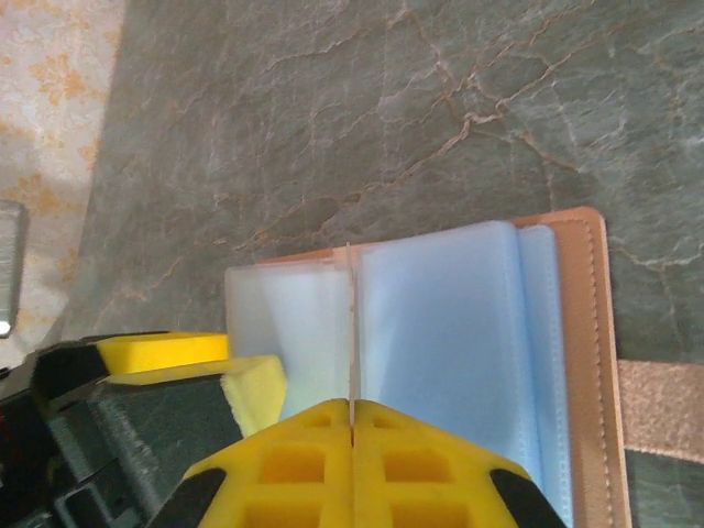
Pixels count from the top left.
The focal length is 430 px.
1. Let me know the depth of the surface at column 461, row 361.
13.2 centimetres
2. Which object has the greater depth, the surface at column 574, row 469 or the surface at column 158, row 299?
The surface at column 158, row 299
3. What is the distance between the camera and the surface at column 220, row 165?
27.0 centimetres
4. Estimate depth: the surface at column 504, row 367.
12.3 centimetres
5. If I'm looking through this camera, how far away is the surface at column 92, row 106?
51.7 centimetres
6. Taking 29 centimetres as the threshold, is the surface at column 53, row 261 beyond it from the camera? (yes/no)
Yes
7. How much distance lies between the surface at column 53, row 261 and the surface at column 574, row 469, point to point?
58.8 centimetres
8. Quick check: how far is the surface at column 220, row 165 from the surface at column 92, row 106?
36.3 centimetres
